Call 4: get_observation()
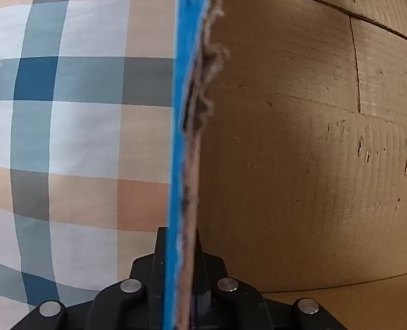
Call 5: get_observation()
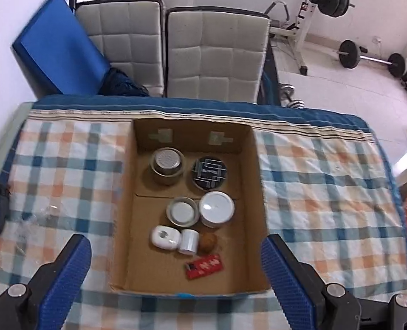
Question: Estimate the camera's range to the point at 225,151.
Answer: 0.630 metres

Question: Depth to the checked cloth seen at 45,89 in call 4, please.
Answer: 0.139 metres

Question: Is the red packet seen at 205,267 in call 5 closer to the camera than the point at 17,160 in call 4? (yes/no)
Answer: No

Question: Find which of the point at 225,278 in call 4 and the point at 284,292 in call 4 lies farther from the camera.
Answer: The point at 284,292 in call 4

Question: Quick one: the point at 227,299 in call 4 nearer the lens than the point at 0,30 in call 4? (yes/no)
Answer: Yes

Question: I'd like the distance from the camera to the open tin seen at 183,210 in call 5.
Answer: 0.530 metres

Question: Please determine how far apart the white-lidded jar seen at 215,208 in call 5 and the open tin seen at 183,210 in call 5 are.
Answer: 0.065 metres

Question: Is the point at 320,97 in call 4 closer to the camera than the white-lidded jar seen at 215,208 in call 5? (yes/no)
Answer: Yes

